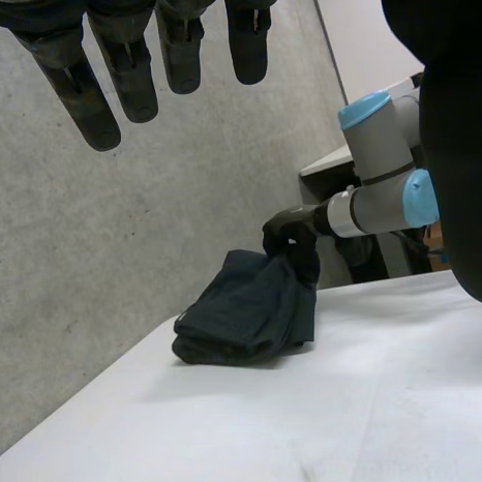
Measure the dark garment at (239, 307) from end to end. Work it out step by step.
Real size ≈ 18.8 cm
Edge pixels: (192, 306), (313, 311)
Apparent size = √((313 - 192)² + (311 - 306)²) = 121 px
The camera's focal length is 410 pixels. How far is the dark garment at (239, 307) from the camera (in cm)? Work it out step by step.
Depth = focal length × real size / apparent size = 410 × 18.8 / 121 = 63.7 cm
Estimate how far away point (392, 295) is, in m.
0.63
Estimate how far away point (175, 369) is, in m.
0.65
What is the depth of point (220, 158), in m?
1.25
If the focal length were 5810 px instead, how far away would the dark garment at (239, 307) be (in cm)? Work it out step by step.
Depth = focal length × real size / apparent size = 5810 × 18.8 / 121 = 902.7 cm
